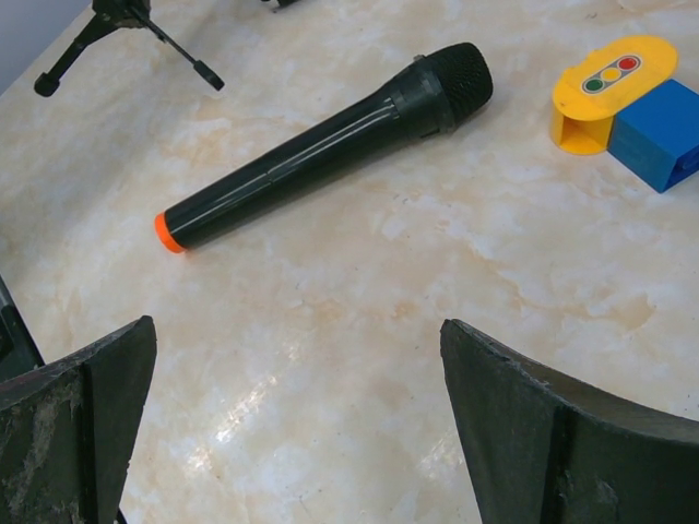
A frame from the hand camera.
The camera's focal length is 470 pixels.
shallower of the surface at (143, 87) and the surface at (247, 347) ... surface at (247, 347)
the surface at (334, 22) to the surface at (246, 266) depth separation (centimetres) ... 7.7
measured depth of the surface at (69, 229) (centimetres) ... 40.5
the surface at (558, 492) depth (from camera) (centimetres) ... 8.5
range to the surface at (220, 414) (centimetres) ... 28.6
